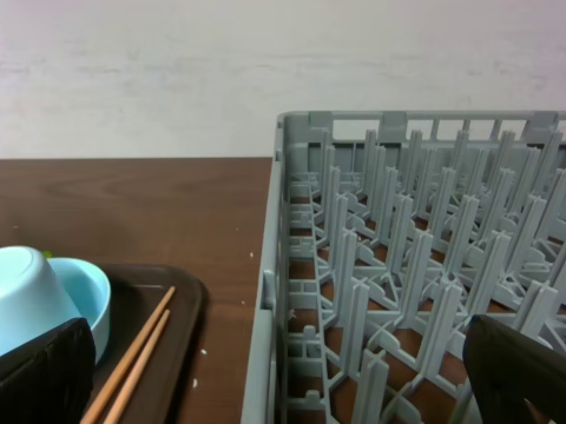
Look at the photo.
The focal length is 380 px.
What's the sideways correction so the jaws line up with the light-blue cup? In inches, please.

Approximately 6.1 in left.

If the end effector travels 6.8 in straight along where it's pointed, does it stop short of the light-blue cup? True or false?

False.

